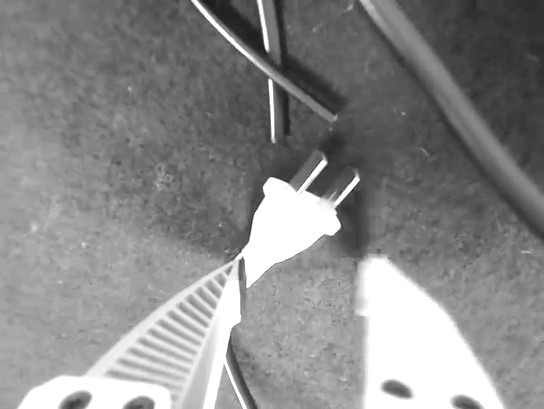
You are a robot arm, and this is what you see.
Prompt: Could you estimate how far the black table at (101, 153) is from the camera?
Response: The black table at (101, 153) has a depth from the camera of 10.9 cm.

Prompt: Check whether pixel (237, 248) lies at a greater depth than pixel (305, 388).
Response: No.

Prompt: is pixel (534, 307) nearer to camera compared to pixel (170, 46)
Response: No.

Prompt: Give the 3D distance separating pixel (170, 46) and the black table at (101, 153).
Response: The 3D distance between pixel (170, 46) and the black table at (101, 153) comes to 3.6 cm.

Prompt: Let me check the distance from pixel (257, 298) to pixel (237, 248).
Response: As the crow flies, pixel (257, 298) to pixel (237, 248) is 2.1 cm.

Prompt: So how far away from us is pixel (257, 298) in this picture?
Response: The distance between the lens and pixel (257, 298) is 13.3 cm.

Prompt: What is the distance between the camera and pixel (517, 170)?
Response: Pixel (517, 170) has a depth from the camera of 11.5 cm.

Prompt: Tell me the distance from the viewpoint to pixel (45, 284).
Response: Pixel (45, 284) has a depth from the camera of 12.9 cm.

